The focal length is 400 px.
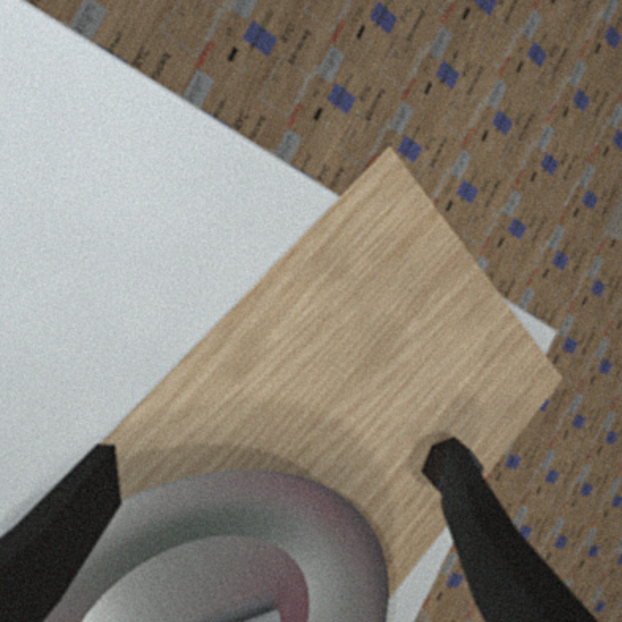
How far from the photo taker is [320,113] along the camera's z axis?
3.629 feet

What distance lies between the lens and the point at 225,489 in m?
0.257

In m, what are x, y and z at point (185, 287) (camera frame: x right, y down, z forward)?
(-0.072, -0.015, 0.234)

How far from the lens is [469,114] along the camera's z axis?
4.129 feet

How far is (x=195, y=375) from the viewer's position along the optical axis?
0.249m

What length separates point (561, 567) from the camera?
2037mm

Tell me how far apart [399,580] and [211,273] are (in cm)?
29.4

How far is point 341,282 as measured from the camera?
0.263 meters

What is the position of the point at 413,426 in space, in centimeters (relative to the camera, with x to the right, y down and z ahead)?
(7.8, 8.6, 31.4)

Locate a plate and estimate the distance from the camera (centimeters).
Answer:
[208, 584], 28.5 centimeters

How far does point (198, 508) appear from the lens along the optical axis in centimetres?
25.8

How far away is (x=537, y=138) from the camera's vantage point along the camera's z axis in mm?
1371
